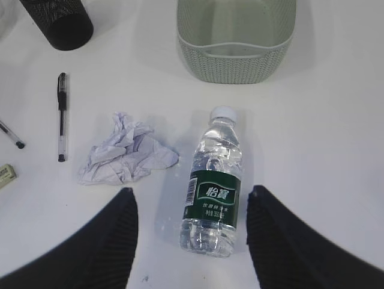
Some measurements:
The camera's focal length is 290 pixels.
Is the robot's tool lined up with the basket at (234,60), allowing 3.7 cm of error? (yes/no)
no
gripper has to go left to reach the paper at (123,160)? (yes/no)
yes
How much reach is still needed along the approach axis to get level with the basket at (234,60), in cm? Reply in plain English.
The forward offset of the basket at (234,60) from the gripper's fingertips along the gripper's pointing direction is 27.7 cm.
How much reach is still needed along the approach axis to get level with the paper at (123,160), in cm? Reply in plain English.
The forward offset of the paper at (123,160) from the gripper's fingertips along the gripper's pointing direction is 22.7 cm.
